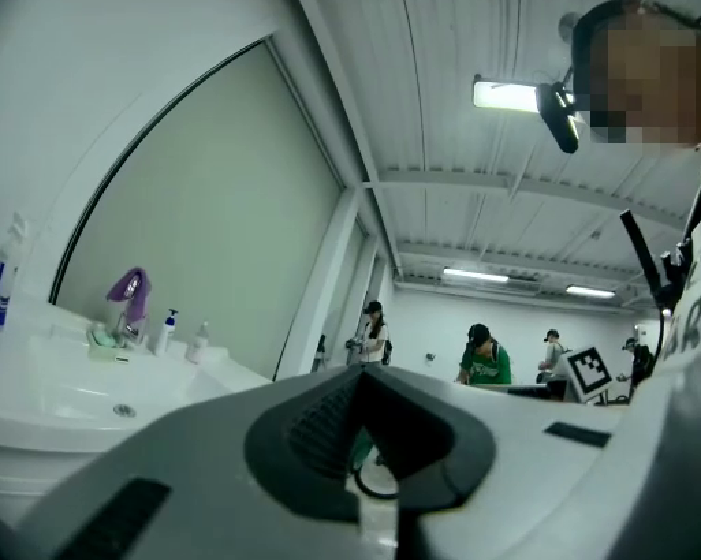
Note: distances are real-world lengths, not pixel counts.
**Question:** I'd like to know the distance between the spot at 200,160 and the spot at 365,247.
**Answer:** About 234 cm

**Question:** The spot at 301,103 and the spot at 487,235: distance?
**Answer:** About 285 cm

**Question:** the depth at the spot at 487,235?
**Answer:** About 262 cm

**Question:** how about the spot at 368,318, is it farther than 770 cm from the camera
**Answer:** No

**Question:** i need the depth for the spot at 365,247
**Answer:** About 292 cm

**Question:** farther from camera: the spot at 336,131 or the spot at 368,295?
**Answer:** The spot at 368,295

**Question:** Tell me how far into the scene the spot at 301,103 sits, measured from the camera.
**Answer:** About 121 cm

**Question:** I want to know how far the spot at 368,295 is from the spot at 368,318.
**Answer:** About 40 cm

